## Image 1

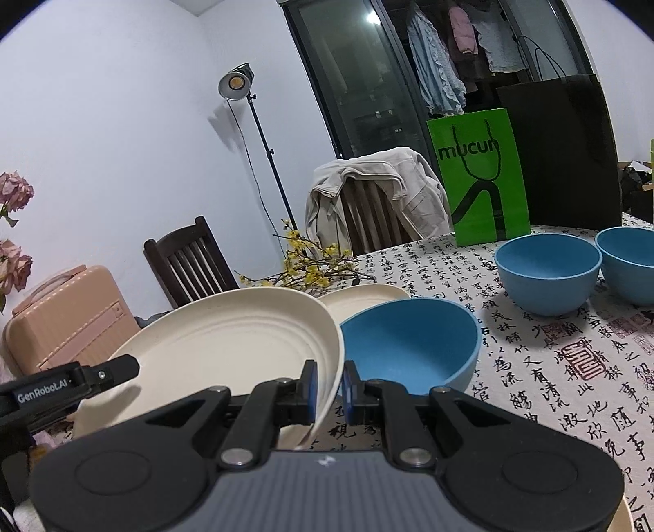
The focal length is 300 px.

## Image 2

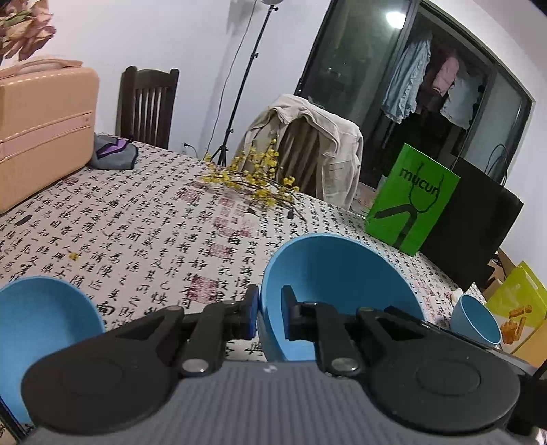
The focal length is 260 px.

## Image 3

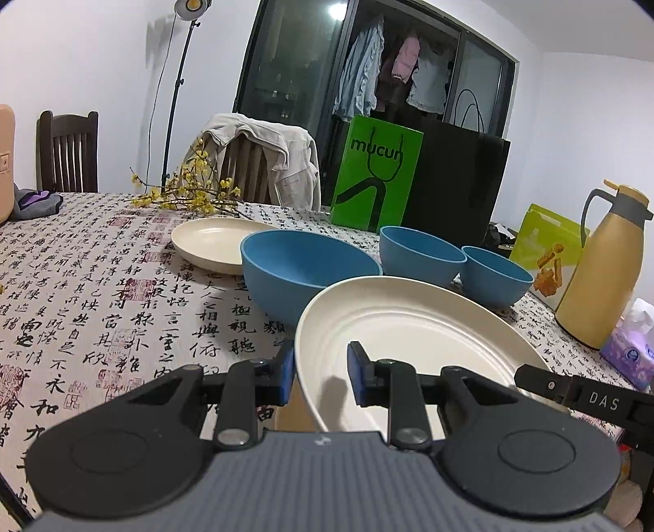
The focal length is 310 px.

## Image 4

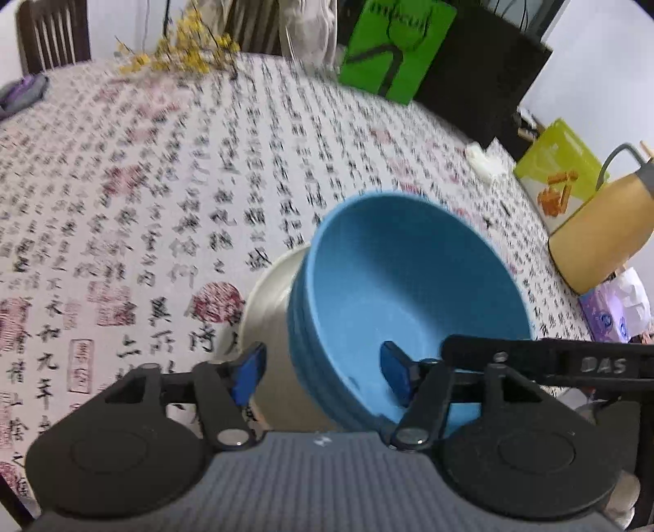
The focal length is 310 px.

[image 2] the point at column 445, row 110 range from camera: 232.1 cm
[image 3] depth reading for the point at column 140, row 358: 22.3 cm
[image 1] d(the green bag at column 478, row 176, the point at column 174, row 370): 60.7 cm
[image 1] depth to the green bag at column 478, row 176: 52.6 cm
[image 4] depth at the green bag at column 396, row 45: 50.4 cm
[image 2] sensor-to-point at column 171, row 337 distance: 7.3 cm
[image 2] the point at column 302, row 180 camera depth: 139.1 cm
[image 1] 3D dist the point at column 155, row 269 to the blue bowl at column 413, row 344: 94.6 cm
